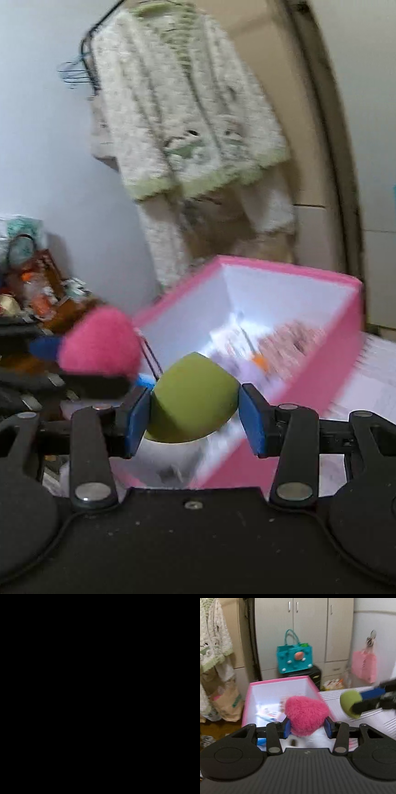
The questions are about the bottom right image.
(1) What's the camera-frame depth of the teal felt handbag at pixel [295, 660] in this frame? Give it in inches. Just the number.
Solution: 35.0
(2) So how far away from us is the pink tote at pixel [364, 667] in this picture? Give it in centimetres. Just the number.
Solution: 93.6
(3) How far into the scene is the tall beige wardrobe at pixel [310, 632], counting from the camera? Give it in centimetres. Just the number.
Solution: 95.6
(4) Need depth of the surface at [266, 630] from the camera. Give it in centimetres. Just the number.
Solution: 83.3
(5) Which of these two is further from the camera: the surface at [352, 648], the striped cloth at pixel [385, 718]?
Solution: surface at [352, 648]
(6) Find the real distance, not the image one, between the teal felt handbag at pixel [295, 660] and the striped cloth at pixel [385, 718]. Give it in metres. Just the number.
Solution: 0.768
